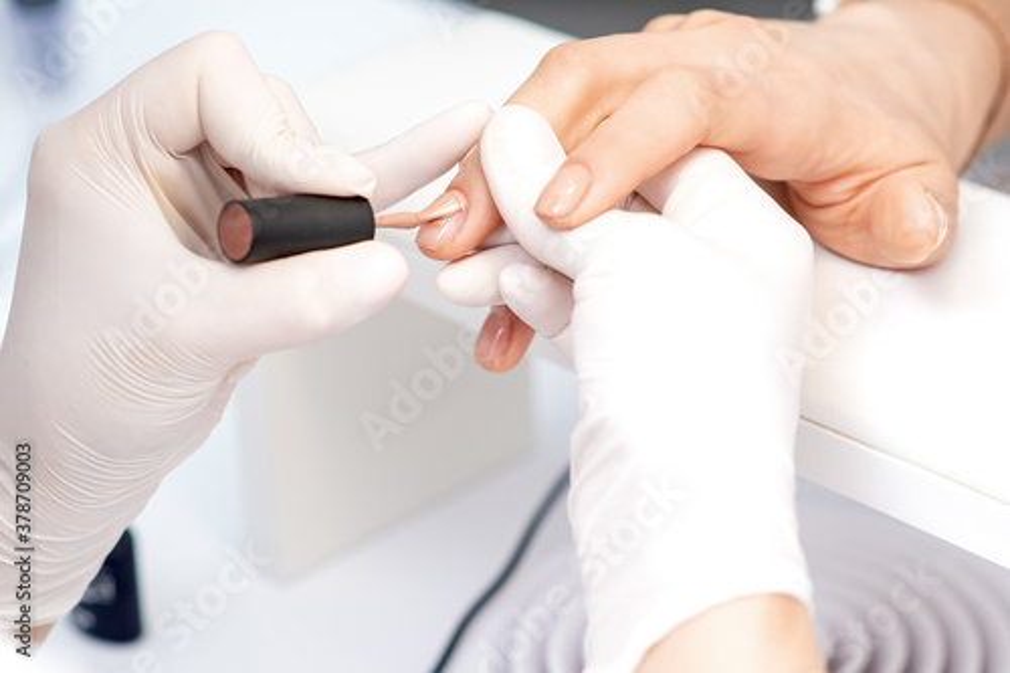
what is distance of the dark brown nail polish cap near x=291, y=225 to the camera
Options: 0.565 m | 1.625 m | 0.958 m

0.565 m

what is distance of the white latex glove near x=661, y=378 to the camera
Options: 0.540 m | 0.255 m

0.540 m

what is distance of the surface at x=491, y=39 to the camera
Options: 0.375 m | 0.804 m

0.804 m

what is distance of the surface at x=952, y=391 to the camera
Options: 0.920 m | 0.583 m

0.583 m

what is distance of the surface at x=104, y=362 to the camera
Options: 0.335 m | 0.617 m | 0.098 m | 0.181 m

0.617 m

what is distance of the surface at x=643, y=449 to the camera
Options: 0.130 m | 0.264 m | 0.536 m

0.536 m

